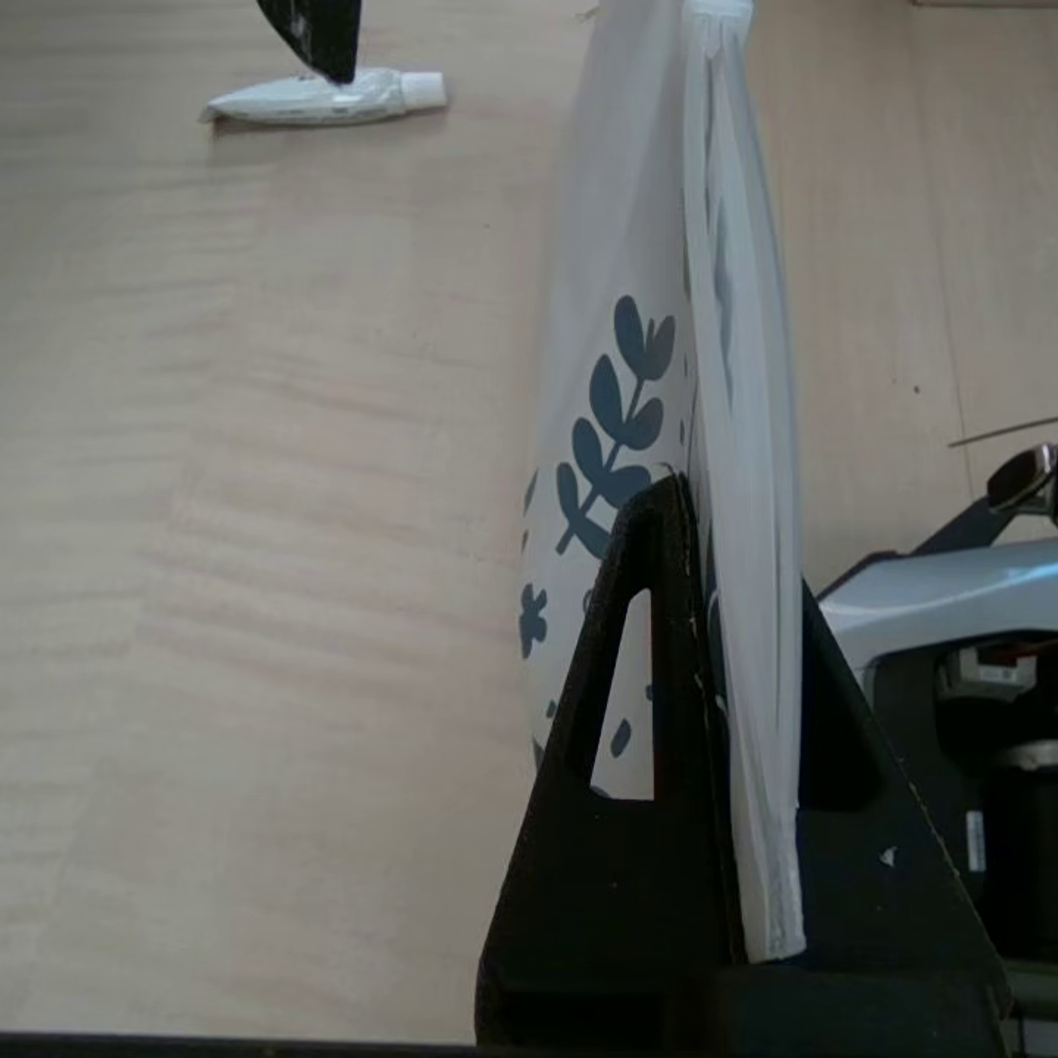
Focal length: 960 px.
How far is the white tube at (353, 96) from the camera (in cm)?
29.9
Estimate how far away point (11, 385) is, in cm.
25.5
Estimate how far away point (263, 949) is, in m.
0.19
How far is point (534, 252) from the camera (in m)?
0.27
